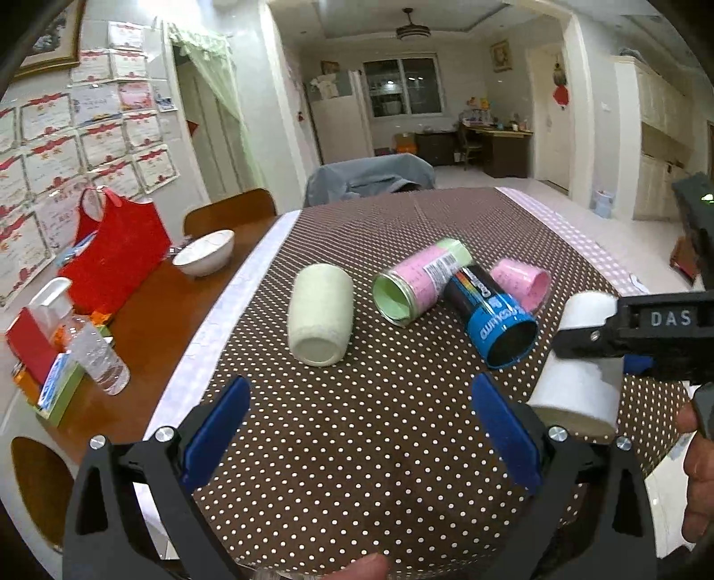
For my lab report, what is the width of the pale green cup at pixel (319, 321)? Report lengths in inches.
approx. 3 inches

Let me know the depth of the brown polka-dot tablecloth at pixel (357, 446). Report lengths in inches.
approx. 8 inches

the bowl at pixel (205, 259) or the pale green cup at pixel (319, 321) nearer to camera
the pale green cup

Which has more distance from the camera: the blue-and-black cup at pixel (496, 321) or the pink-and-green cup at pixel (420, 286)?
the pink-and-green cup

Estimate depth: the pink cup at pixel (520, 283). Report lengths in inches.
approx. 11 inches

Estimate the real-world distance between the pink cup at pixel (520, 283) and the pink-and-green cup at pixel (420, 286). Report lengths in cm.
approx. 12 centimetres

